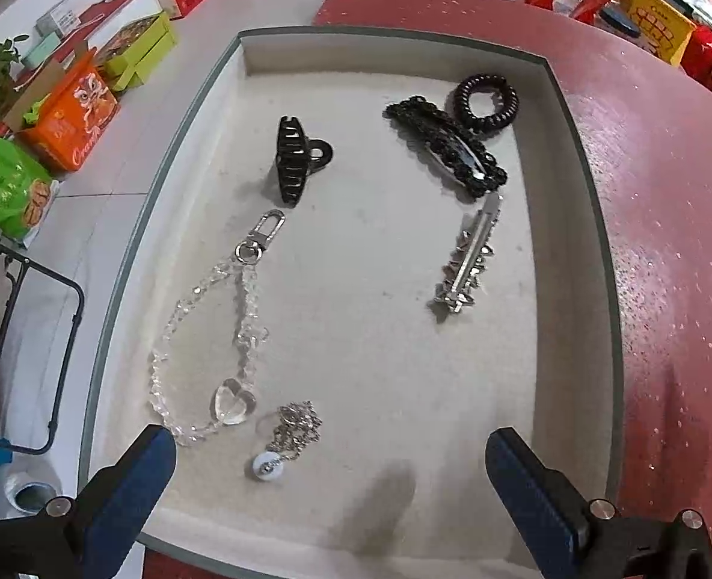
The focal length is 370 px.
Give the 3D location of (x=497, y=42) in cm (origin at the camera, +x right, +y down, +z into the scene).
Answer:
(12.5, -21.5, 25.3)

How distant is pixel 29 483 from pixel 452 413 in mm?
1050

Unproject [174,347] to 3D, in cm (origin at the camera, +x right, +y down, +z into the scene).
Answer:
(-8.4, 2.6, 15.5)

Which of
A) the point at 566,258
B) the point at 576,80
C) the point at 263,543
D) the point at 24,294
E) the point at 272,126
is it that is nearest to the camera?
the point at 263,543

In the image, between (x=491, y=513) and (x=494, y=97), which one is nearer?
(x=491, y=513)

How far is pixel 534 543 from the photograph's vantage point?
0.223 feet

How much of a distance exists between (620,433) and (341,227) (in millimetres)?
152

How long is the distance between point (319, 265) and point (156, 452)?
0.107 meters

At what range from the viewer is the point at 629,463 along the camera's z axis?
13.1cm

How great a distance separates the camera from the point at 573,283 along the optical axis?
0.513 ft

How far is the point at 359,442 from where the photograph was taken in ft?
0.457

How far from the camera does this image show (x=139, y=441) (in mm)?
85

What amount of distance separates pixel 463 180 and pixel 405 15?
0.702ft

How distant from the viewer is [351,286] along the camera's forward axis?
0.164 m

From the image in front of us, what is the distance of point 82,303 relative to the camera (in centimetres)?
77.1

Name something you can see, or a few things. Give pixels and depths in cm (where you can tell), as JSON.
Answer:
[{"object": "black coil tie", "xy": [485, 103]}, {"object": "black beaded barrette", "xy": [448, 145], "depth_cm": 18.3}, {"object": "heart", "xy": [232, 404], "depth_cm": 14.6}, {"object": "grey-rimmed tray", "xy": [604, 296], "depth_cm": 13.5}, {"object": "spiked silver clip", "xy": [469, 260], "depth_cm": 16.2}, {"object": "red speckled table", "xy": [685, 212]}]

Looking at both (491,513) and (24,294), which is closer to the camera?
(491,513)

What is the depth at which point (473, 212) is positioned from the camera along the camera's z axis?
178 mm
